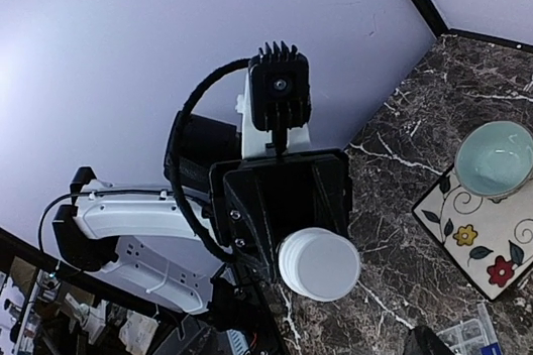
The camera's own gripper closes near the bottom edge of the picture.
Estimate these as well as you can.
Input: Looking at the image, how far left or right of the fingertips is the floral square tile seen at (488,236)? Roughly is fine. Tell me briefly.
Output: Best guess: 24 cm to the right.
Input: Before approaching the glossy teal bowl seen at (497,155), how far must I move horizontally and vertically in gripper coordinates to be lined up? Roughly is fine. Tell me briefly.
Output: You'd move 26 cm to the right and 9 cm down.
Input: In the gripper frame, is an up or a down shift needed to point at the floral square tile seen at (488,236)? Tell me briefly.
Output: It's down in the gripper's frame.
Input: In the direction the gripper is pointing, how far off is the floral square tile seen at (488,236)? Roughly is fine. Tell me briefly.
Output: Approximately 29 cm.
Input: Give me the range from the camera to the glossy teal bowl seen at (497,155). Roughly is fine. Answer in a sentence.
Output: The glossy teal bowl seen at (497,155) sits about 45 cm away.
